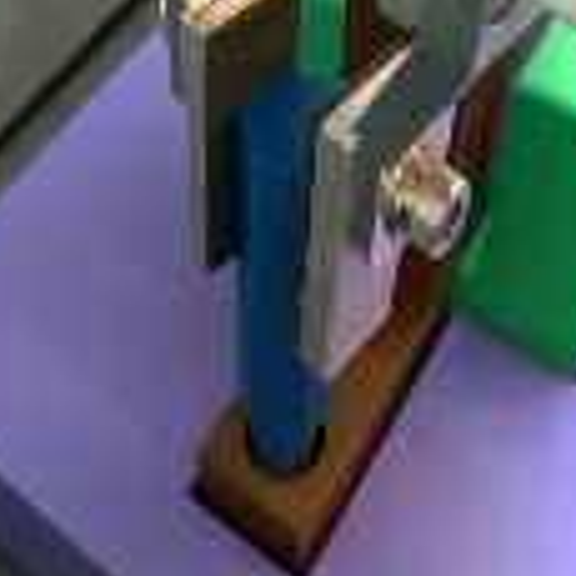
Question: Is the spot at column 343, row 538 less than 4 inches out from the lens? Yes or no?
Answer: no

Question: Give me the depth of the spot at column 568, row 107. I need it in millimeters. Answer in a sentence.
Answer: In this image, the depth of the spot at column 568, row 107 is roughly 173 millimeters.

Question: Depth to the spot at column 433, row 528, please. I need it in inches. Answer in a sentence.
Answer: The z-distance from the camera to the spot at column 433, row 528 is 7.1 inches.

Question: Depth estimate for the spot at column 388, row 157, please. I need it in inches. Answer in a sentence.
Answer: The distance between the lens and the spot at column 388, row 157 is 4.5 inches.

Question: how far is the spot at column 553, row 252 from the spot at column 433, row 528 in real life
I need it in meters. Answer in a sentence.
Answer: In the real scene, the spot at column 433, row 528 and the spot at column 553, row 252 are separated by 0.056 meters, point to point.

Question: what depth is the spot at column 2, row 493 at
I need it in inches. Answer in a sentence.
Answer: Along the camera's viewing axis, the spot at column 2, row 493 is 7.7 inches out.

